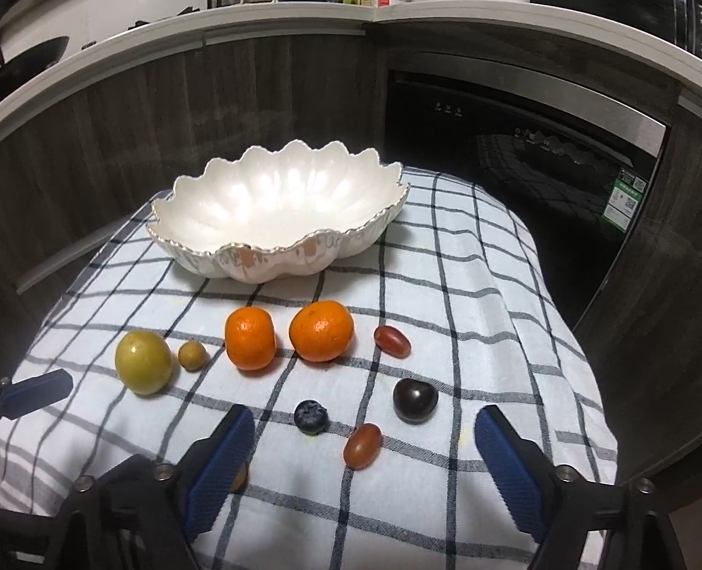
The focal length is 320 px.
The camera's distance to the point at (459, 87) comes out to 485 millimetres.
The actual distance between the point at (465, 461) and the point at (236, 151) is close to 684 millimetres.
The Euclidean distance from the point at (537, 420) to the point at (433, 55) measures 642 millimetres.
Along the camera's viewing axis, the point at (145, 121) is 458 millimetres out.
